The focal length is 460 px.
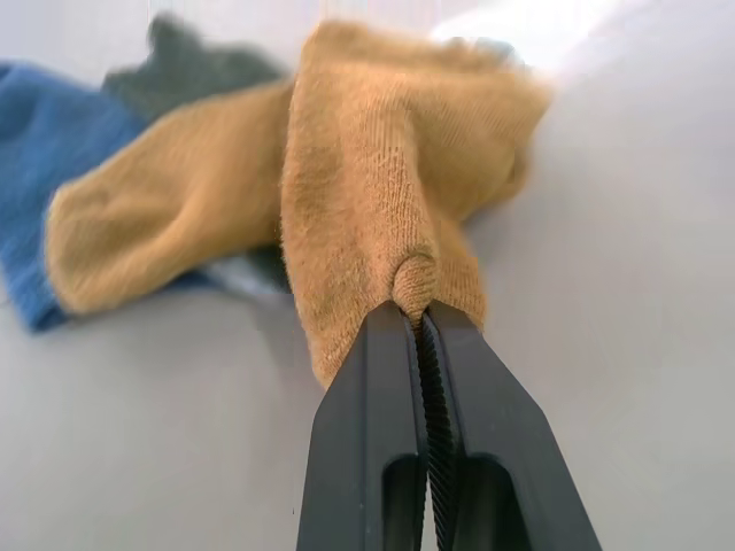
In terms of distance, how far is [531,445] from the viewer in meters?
0.060

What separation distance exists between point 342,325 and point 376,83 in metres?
0.072

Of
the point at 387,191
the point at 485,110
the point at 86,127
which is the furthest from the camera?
the point at 86,127

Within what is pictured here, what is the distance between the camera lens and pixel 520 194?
0.587 feet

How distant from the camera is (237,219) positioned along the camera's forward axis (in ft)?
0.465

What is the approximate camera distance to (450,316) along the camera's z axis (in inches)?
3.47

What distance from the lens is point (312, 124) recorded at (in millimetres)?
131

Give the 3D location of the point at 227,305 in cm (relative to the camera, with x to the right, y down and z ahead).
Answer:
(-4.8, 1.0, 15.6)

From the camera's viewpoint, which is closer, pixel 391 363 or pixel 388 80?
pixel 391 363

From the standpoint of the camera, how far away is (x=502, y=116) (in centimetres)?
14.1

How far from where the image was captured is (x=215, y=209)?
0.140 metres

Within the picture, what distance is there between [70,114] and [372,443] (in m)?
0.206

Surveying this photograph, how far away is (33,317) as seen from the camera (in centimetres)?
15.9

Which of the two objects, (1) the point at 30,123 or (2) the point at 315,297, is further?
(1) the point at 30,123

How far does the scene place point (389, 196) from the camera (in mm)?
106

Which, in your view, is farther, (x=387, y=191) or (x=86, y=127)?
(x=86, y=127)

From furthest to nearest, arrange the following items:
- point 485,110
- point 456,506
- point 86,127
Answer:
point 86,127, point 485,110, point 456,506

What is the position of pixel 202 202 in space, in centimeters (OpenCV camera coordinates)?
(-5.1, -2.3, 14.1)

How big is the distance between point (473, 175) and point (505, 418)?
93mm

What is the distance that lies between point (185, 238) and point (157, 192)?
24 mm

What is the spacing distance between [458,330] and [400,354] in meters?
0.013

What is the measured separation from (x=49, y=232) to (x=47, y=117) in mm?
92

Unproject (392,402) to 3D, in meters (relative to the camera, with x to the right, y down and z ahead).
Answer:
(0.003, 0.018, 0.065)
